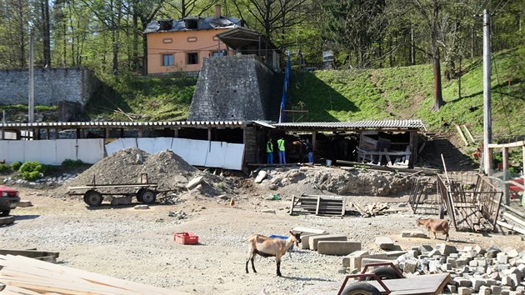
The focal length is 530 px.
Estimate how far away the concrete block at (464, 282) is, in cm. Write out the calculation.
Edge pixels: (455, 280), (472, 282)
Real span ≈ 31.3 cm
Apparent span = sqrt((472 - 455)^2 + (282 - 280)^2) = 17 px
Depth = focal length * real span / apparent span = 530 * 31.3 / 17 = 975.8 cm
